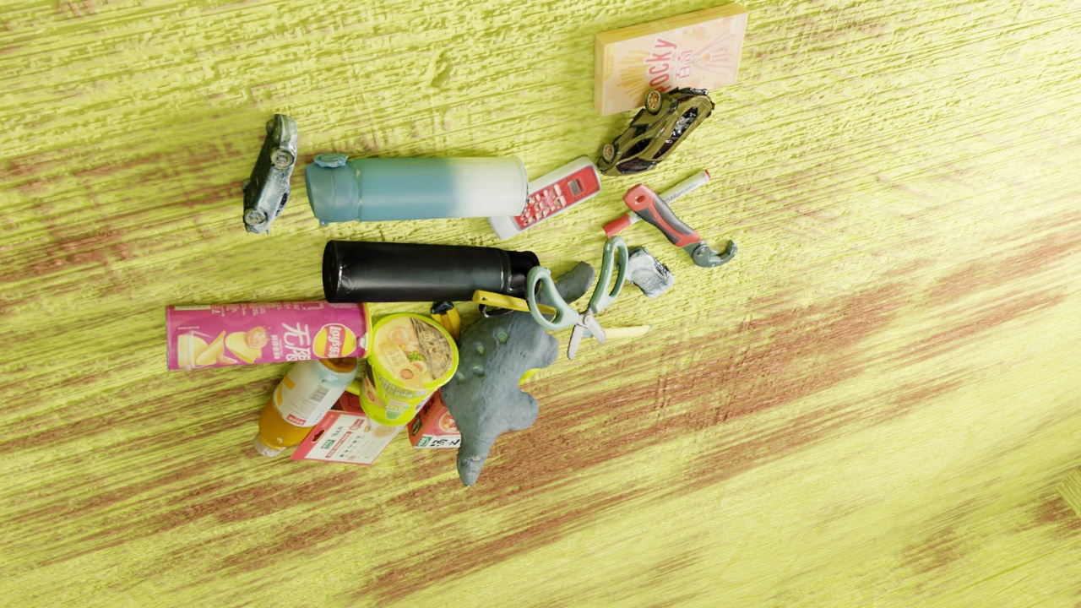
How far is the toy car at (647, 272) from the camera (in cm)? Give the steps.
Opposite edges: (629, 248), (671, 286)
Real size across the line of sight: about 7.6 cm
Size in the image = sqrt((671 - 629)^2 + (286 - 248)^2) = 57 px
Focal length: about 770 px
Distance from the camera = focal length * real size / size in the image = 770 * 7.6 / 57 = 102.7 cm
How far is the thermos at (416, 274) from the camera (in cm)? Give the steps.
Opposite edges: (321, 265), (538, 265)
Real size across the line of sight: about 24.7 cm
Size in the image = 538 - 321 = 217 px
Distance from the camera = focal length * real size / size in the image = 770 * 24.7 / 217 = 87.6 cm
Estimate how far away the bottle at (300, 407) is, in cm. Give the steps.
Opposite edges: (340, 358), (262, 454)
Real size across the line of sight: about 15.4 cm
Size in the image = sqrt((340 - 262)^2 + (454 - 358)^2) = 124 px
Distance from the camera = focal length * real size / size in the image = 770 * 15.4 / 124 = 95.6 cm
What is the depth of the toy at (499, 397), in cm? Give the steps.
Opposite edges: (560, 275), (474, 483)
Real size across the line of sight: about 29.4 cm
Size in the image = sqrt((560 - 474)^2 + (483 - 275)^2) = 225 px
Distance from the camera = focal length * real size / size in the image = 770 * 29.4 / 225 = 100.6 cm
